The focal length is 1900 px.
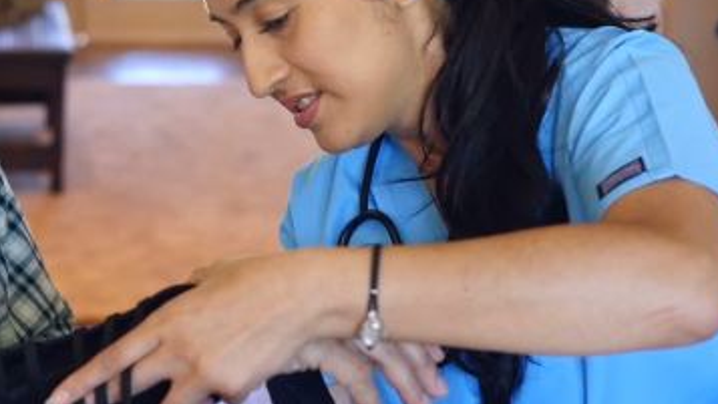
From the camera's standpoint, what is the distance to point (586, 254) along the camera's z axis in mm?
1311

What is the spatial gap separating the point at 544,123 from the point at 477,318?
37cm

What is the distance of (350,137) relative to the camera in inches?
63.1

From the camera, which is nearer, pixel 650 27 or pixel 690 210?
pixel 690 210

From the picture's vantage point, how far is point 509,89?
5.36 ft

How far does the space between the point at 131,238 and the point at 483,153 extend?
12.2ft

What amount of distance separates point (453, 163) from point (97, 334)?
37cm

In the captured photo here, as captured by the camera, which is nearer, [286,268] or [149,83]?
[286,268]

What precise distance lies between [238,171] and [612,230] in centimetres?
486

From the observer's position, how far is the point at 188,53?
8.67 m

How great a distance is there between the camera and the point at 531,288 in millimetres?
1304

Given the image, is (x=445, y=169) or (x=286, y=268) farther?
(x=445, y=169)

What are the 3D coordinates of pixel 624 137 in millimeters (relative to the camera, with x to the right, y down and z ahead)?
(208, -51, 1513)

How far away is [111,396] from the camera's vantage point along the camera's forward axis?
1.37 meters

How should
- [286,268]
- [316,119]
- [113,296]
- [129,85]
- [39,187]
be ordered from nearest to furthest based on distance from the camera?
[286,268] → [316,119] → [113,296] → [39,187] → [129,85]

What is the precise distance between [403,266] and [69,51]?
4.28m

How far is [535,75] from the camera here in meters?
1.63

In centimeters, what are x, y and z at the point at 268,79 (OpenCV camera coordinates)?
(-7, -10, 156)

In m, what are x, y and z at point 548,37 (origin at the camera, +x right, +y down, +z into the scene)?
(0.16, -0.14, 1.66)

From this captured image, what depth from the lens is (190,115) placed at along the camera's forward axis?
23.3 feet

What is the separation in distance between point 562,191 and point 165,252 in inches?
141

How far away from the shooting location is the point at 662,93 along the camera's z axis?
5.06 ft

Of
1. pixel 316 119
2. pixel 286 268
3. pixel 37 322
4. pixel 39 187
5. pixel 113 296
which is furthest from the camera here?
pixel 39 187
